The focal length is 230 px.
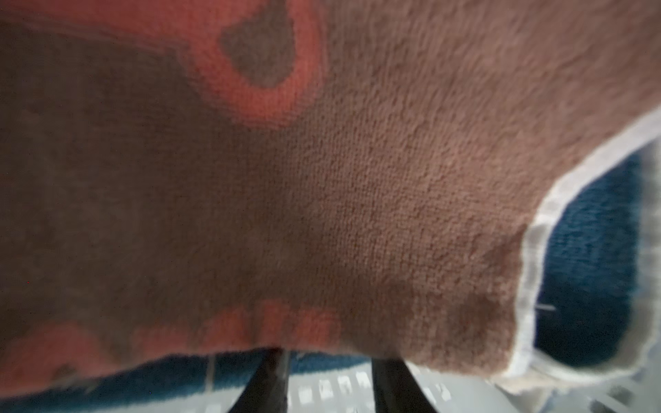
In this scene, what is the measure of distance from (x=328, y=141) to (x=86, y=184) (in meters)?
0.07

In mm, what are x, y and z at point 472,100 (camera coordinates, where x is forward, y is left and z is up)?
(51, -31, 22)

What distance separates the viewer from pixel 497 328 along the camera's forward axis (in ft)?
0.22

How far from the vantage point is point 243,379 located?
97 millimetres

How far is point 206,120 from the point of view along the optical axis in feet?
0.20

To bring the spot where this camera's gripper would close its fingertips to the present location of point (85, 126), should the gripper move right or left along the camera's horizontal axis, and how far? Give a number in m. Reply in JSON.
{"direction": "left", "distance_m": 0.064}

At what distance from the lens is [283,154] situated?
6.3 cm

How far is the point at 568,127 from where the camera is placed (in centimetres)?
5.0

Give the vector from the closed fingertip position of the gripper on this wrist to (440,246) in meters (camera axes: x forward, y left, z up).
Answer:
(-0.029, -0.032, 0.041)

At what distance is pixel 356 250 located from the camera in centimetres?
6.8

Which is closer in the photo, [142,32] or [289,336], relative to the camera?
[142,32]

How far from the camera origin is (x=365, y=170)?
0.202 ft

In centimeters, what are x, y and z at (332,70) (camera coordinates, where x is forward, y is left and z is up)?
(5.4, 0.0, 3.0)

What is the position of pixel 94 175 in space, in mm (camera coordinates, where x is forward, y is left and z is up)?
(64, 66, 8)

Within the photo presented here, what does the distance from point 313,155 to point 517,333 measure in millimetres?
75

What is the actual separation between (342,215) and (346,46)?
0.04m

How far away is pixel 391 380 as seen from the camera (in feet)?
0.22

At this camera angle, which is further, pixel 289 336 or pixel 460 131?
pixel 289 336

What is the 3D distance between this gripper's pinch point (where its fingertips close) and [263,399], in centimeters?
3.7

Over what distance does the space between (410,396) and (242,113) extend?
8.3cm

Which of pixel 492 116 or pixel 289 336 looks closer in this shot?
pixel 492 116

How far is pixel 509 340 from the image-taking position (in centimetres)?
6.8

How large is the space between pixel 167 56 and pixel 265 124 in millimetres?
27
